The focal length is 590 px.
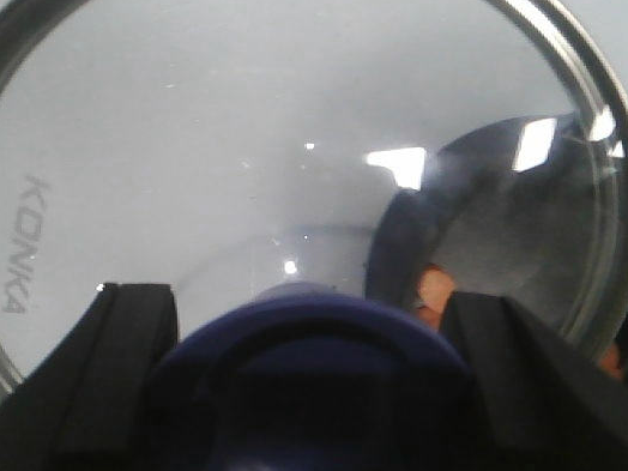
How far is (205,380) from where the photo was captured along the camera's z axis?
3.65 inches

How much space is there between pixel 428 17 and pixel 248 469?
24.1 cm

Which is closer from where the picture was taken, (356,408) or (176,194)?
(356,408)

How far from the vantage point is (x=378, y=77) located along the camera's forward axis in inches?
11.07

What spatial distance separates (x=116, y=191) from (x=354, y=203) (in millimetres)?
113

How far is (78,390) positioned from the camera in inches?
3.28

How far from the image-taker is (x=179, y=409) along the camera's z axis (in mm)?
93

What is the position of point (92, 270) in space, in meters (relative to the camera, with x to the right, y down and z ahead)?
(-0.104, 0.016, 0.278)

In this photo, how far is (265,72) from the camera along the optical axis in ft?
0.896

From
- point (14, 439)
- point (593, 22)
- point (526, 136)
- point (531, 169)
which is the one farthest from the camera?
point (593, 22)

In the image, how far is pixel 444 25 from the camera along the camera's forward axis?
28.0cm

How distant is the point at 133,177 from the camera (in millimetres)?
273

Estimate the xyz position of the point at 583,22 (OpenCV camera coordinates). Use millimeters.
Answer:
(129, -102, 280)

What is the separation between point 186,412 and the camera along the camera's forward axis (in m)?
0.093

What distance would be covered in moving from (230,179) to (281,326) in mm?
196

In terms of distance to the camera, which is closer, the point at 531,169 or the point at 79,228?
the point at 531,169

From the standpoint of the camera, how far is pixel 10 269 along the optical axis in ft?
0.875

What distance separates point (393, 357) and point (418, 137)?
204 mm

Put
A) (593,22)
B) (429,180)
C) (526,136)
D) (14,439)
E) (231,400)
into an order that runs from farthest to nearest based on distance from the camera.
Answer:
(593,22) > (429,180) > (526,136) > (231,400) > (14,439)

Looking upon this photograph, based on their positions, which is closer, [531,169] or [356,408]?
[356,408]

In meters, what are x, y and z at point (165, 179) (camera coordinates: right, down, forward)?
(-0.070, -0.027, 0.275)

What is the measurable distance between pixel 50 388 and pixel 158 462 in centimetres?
2.3

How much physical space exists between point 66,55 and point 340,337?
22.5 cm
